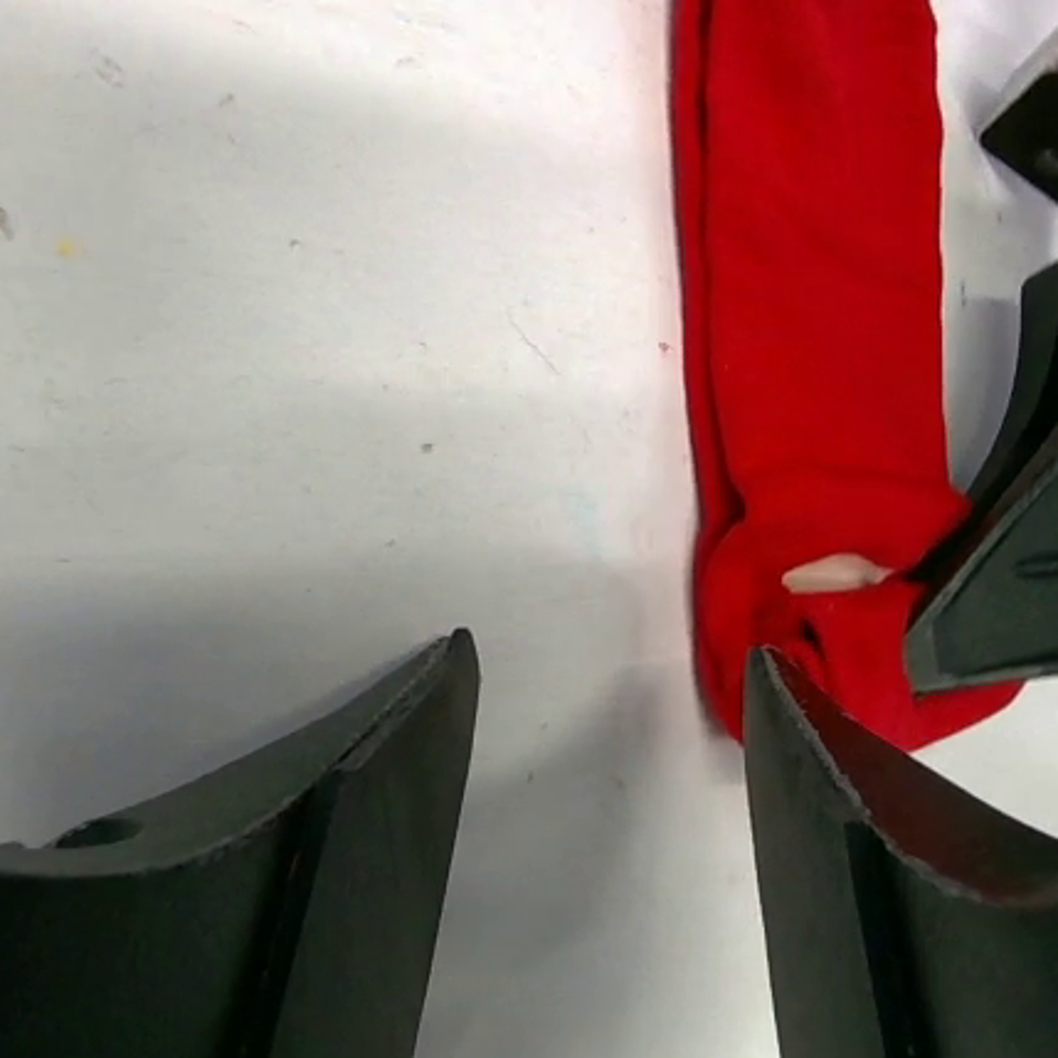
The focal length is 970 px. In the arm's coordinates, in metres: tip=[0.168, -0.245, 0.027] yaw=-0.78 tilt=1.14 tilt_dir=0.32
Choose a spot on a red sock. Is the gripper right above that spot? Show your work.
Red sock: pixel (807, 122)
Going straight down, the gripper lands at: (524, 657)
Gap right in the picture ≈ 0.065 m
Gap up in the picture ≈ 0.113 m
Picture right, in the arm's axes = (cos(yaw), sin(yaw)) = (cos(-0.78), sin(-0.78)) = (0.711, -0.703)
Picture up, in the arm's axes = (-sin(yaw), cos(yaw)) = (0.703, 0.711)
Move = gap right × picture right + gap up × picture up = 0.065 × (0.711, -0.703) + 0.113 × (0.703, 0.711) = (0.126, 0.035) m
Goal = tip + move = (0.168, -0.245) + (0.126, 0.035) = (0.294, -0.210) m
Distance to move = √(0.126² + 0.035²) = 0.131 m
Lined up (within 0.02 m)? 0.131 ≥ 0.02, so no
